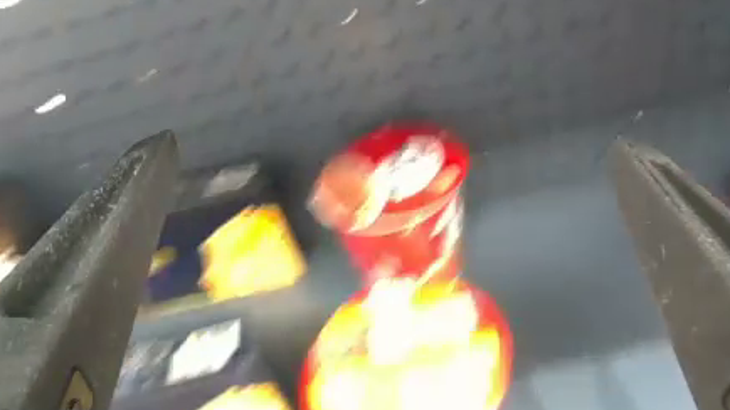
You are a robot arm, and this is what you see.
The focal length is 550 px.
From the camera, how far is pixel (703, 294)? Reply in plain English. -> From the viewpoint of this photo, pixel (703, 294) is 8.1 cm away.
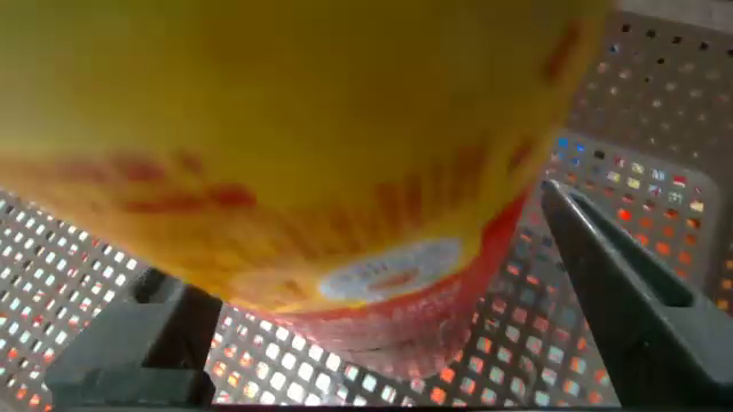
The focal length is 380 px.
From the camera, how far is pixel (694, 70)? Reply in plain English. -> From the viewpoint of this photo, pixel (694, 70) is 19.5 cm away.
